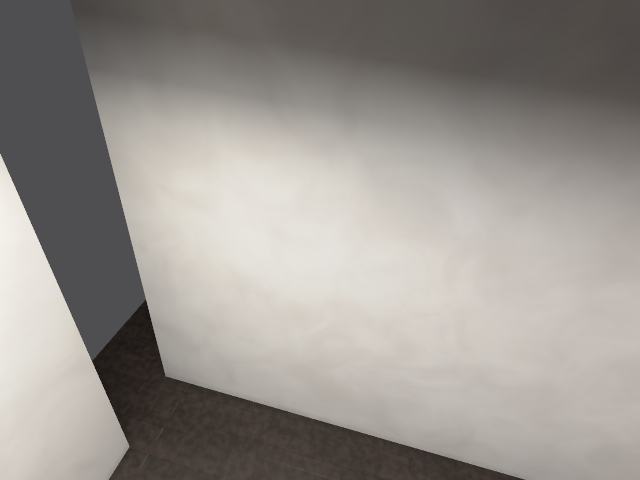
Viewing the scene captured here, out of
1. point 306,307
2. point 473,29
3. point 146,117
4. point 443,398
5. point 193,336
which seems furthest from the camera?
point 193,336

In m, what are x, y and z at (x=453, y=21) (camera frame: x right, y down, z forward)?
(0.417, -0.682, 1.153)

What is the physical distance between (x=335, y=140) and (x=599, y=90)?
34.50 inches

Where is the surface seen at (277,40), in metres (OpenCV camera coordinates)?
(-0.150, -0.703, 1.301)

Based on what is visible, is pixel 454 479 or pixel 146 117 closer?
pixel 146 117

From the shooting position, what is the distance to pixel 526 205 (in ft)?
4.696

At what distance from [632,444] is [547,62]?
2187 millimetres

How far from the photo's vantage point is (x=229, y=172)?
1659 millimetres

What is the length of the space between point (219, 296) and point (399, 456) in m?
1.672

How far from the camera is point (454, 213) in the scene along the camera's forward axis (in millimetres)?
1520

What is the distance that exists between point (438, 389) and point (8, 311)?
83.21 inches

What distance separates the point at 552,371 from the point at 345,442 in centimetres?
143.6

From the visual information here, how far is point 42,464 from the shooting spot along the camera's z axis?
5.549ft

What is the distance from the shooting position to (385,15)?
1.185m

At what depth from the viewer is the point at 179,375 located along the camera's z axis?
9.147 ft

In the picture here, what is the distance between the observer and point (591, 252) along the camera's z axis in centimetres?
147.9

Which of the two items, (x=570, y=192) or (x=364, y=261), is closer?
(x=570, y=192)

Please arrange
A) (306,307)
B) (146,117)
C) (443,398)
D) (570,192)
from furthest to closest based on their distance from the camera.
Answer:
(443,398)
(306,307)
(146,117)
(570,192)

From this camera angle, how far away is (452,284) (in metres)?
1.726

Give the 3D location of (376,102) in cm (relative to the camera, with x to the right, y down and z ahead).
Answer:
(20.5, -50.0, 134.3)

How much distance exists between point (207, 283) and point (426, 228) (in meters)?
1.261

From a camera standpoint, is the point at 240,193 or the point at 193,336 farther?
the point at 193,336

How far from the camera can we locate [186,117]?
5.095 feet
